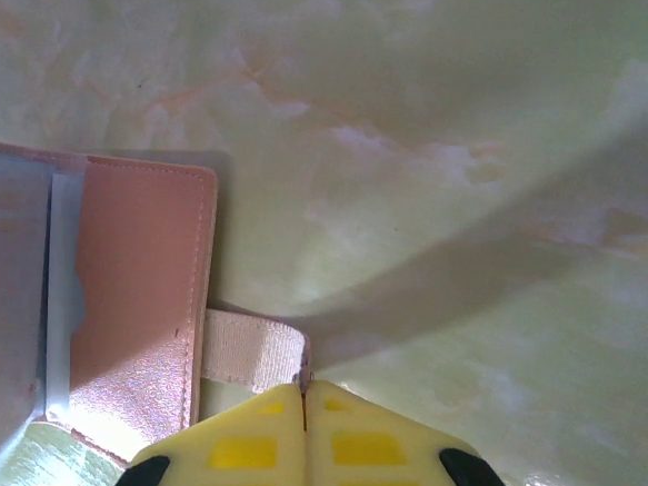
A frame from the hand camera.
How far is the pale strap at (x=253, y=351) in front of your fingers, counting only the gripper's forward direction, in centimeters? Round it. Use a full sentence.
In the pointing direction, the distance still to close between the jaws and the pale strap at (x=253, y=351) is 3 cm.
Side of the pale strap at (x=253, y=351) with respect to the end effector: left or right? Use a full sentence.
To center on the pale strap at (x=253, y=351), the arm must translate left.
